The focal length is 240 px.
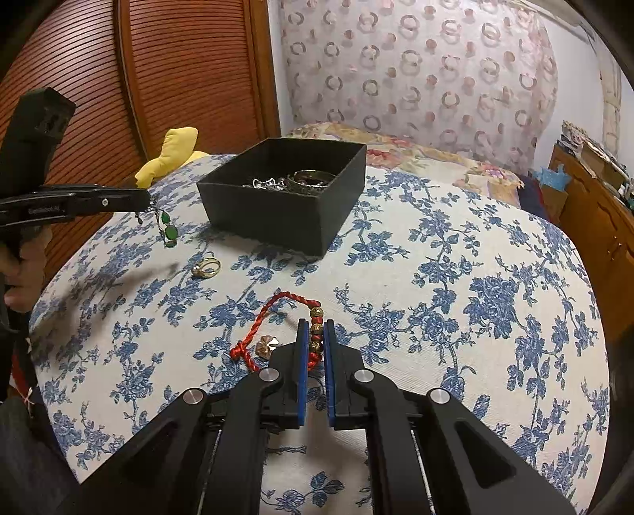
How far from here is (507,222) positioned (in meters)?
0.221

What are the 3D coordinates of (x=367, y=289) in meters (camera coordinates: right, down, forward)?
(0.038, 0.016, 0.174)

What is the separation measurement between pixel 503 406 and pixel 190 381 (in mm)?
201

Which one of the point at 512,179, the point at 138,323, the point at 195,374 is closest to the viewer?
the point at 195,374

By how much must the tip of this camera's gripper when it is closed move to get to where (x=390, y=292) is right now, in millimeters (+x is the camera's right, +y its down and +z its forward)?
(53, -18, 41)

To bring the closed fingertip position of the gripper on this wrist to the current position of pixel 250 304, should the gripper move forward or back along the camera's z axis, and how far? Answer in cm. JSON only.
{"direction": "forward", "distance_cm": 4.3}

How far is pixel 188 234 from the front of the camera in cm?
24.1

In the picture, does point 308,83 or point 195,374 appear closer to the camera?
point 195,374

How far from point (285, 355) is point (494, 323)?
150mm

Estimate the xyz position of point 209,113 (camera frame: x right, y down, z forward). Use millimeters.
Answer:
(-482, -696, 868)

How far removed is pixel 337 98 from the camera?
1728mm

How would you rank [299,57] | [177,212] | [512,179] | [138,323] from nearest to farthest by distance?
[138,323] → [177,212] → [512,179] → [299,57]

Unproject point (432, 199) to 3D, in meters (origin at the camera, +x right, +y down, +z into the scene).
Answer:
(0.137, -0.080, 0.255)

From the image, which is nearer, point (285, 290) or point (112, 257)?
point (285, 290)

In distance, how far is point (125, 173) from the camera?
660mm

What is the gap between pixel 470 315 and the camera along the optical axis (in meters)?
0.148

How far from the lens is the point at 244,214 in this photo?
201mm

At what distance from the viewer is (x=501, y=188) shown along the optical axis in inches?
32.41

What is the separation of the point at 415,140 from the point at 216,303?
82.07 inches

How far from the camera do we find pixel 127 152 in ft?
2.063

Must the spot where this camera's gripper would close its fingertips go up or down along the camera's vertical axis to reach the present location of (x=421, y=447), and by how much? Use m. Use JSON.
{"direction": "down", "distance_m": 0.022}

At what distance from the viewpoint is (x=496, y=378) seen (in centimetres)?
11.3

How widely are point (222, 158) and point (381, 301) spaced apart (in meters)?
0.396

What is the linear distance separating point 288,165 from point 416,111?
186.6 centimetres

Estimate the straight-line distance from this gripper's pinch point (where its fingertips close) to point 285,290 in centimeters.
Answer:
5.8

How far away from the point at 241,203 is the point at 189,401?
0.536ft

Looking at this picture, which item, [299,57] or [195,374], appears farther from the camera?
[299,57]
